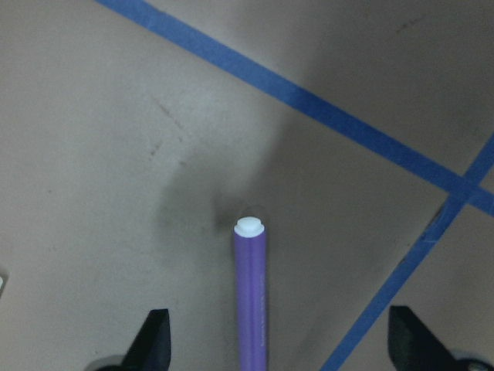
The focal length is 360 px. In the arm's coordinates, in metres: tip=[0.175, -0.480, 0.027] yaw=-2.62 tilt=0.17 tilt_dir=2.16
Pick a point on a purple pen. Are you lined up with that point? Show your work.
Purple pen: pixel (249, 231)
Spot straight below the gripper: (271, 272)
Offset right in the picture ≈ -0.012 m
Offset up in the picture ≈ 0.030 m
Picture right, in the arm's axes = (cos(yaw), sin(yaw)) = (cos(-2.62), sin(-2.62)) = (-0.867, -0.498)
Picture up, in the arm's axes = (-sin(yaw), cos(yaw)) = (0.498, -0.867)
Move = offset right × picture right + offset up × picture up = -0.012 × (-0.867, -0.498) + 0.030 × (0.498, -0.867) = (0.025, -0.020) m
Target = tip + move = (0.175, -0.480) + (0.025, -0.020) = (0.200, -0.500) m
Length of the move = √(0.025² + (-0.020)²) = 0.032 m
Lined up (within 0.02 m)? 0.032 ≥ 0.02, so no
